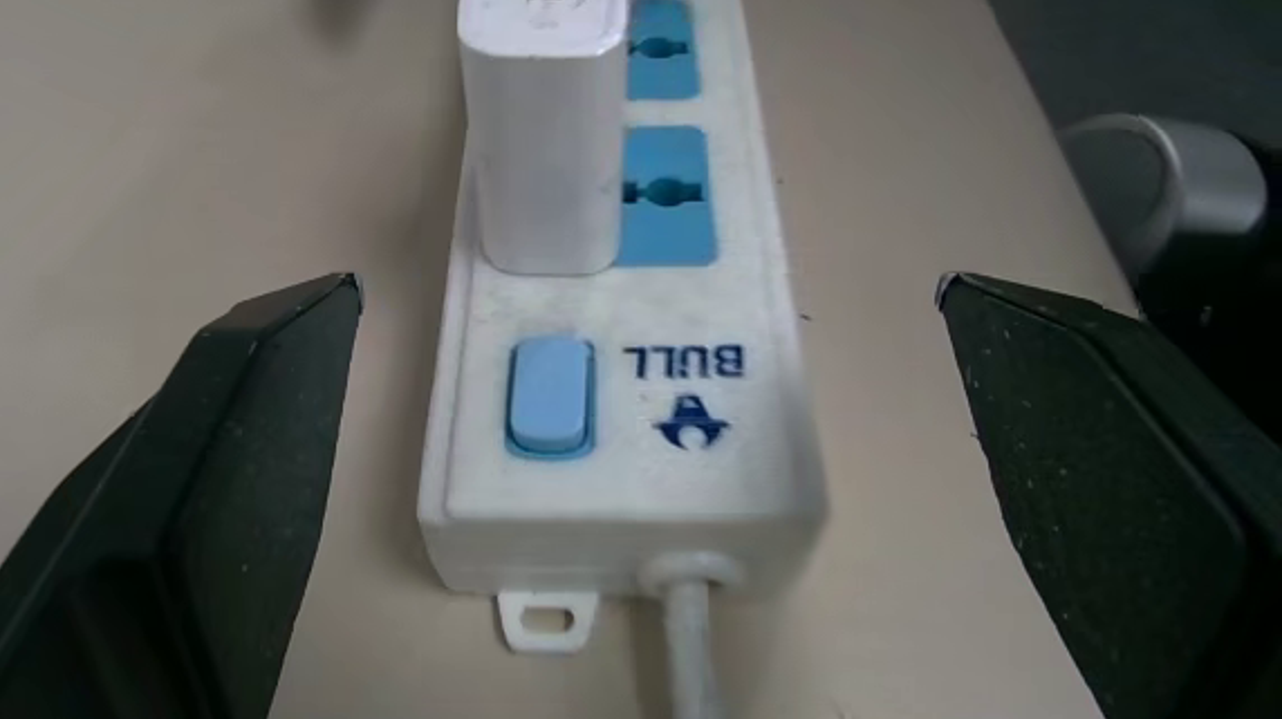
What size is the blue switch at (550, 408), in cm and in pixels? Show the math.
True size ~ 1.8 cm
Edge pixels: (550, 337), (550, 458)
Size in pixels = 458 - 337 = 121 px
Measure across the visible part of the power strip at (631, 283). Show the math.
True size ~ 5.7 cm
Edge pixels: (444, 317), (784, 256)
Size in pixels = sqrt((784 - 444)**2 + (317 - 256)**2) = 345 px
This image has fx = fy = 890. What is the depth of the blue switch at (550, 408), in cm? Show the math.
Distance from the camera = focal length * true size / size in pixels = 890 * 1.8 / 121 = 13.2 cm
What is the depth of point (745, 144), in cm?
16.8
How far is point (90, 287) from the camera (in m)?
0.18
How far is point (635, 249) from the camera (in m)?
0.15
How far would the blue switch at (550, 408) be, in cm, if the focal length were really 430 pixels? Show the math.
Distance from the camera = focal length * true size / size in pixels = 430 * 1.8 / 121 = 6.4 cm
